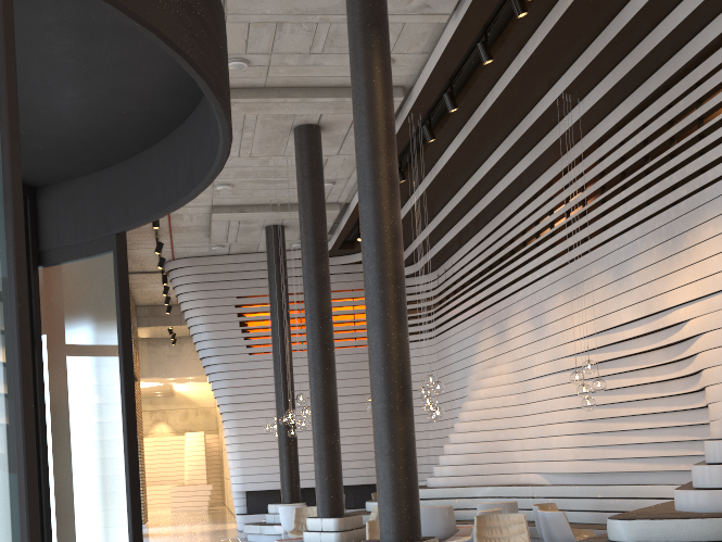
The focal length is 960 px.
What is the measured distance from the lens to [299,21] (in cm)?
1042

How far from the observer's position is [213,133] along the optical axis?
322 centimetres

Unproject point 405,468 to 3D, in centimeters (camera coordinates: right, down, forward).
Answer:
(39, 172, 824)

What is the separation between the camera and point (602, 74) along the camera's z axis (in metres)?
11.3

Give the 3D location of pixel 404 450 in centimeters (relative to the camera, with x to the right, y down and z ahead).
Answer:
(38, 156, 827)

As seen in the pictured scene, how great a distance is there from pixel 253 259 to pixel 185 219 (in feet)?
10.8

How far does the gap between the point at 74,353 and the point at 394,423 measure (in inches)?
180

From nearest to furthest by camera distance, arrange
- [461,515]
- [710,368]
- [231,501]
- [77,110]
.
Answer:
[77,110], [710,368], [461,515], [231,501]

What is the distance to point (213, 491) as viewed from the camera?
38610mm

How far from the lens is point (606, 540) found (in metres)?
7.07

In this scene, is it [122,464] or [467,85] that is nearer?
[122,464]

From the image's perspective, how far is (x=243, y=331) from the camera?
21314 mm

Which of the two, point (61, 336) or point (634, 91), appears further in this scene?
point (634, 91)

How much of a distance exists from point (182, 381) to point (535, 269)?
2249 cm

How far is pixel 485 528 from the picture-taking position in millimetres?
10314

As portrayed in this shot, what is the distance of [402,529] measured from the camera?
8.12m

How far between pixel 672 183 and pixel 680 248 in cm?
71

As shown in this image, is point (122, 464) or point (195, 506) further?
point (195, 506)

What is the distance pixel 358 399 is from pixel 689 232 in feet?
38.5

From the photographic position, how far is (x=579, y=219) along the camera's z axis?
12.9 m

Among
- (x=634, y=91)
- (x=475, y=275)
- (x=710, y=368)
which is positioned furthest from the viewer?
(x=475, y=275)

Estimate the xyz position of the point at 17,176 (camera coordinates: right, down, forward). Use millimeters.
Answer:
(-619, -169, 1754)

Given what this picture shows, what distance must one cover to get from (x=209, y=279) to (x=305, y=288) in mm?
8677
